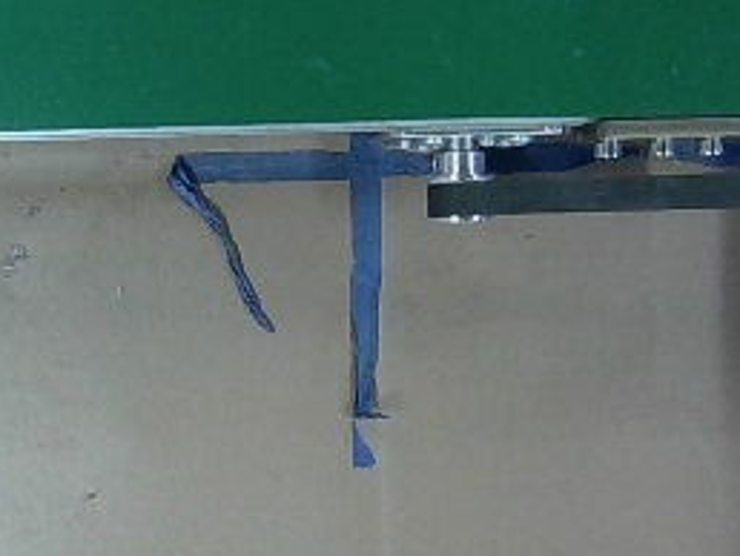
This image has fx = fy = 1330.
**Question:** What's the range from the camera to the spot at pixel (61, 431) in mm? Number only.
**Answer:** 444

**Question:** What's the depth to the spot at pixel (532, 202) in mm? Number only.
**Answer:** 403

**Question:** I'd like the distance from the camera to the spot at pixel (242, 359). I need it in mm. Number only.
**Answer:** 449

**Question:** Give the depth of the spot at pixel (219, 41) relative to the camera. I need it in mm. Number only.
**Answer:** 374

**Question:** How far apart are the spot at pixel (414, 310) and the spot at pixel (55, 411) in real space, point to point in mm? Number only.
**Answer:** 126

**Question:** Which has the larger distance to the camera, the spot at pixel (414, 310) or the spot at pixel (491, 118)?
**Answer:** spot at pixel (414, 310)

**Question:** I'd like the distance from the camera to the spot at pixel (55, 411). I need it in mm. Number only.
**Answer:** 444

